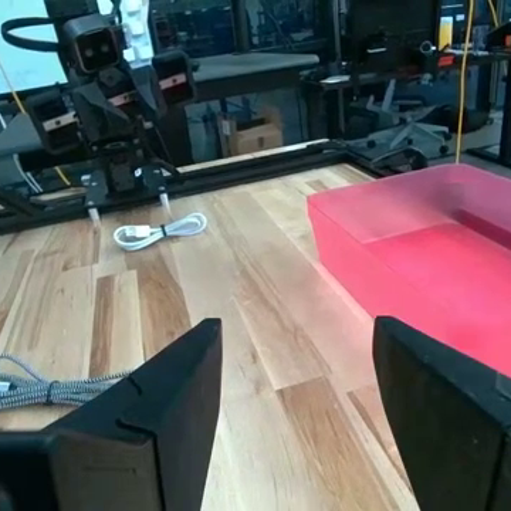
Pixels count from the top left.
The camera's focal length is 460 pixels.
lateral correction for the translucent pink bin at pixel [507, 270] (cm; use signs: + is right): 22.1
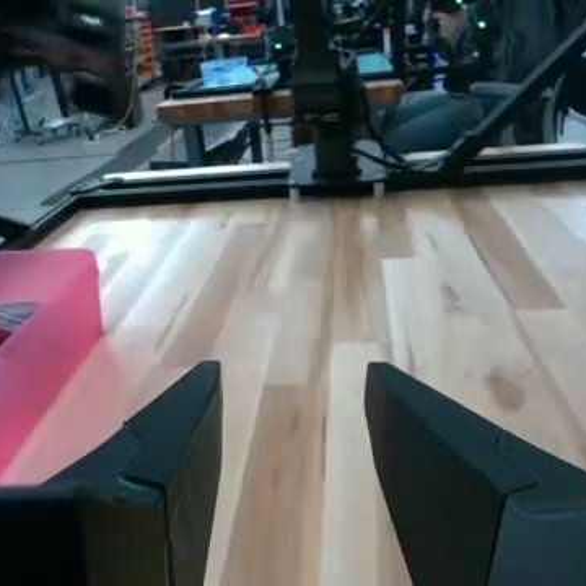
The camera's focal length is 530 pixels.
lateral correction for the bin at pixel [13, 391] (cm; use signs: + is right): -15.7
